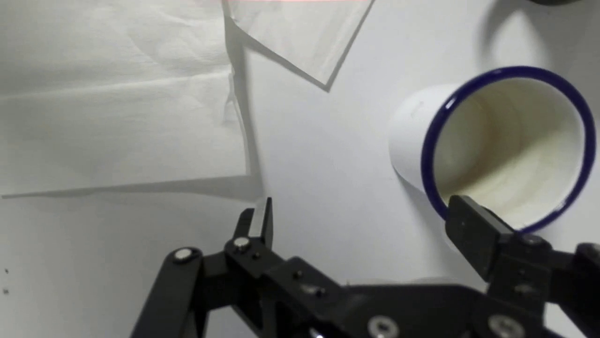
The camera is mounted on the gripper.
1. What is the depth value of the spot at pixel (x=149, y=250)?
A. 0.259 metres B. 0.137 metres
A
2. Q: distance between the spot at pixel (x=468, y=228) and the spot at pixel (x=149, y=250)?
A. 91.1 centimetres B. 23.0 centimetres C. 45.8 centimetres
B
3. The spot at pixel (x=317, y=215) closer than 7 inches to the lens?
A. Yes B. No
B
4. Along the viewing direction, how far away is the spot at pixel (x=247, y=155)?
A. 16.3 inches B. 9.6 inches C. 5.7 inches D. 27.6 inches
B
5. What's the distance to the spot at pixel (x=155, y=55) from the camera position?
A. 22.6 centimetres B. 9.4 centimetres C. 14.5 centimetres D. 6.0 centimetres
A
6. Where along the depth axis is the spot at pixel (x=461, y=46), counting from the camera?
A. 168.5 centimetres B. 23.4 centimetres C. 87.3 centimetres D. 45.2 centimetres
B
